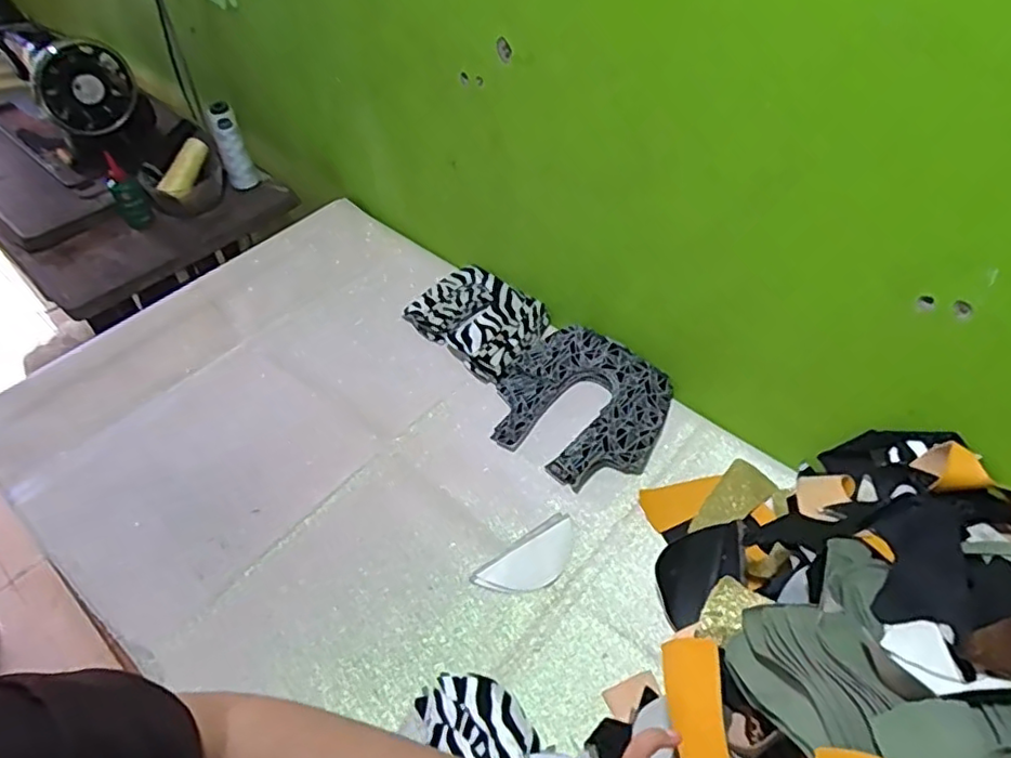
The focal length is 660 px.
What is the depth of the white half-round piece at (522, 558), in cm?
66.8
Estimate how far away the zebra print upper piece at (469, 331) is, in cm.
87.6
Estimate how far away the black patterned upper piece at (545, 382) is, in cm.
77.9
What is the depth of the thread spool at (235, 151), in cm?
108.5
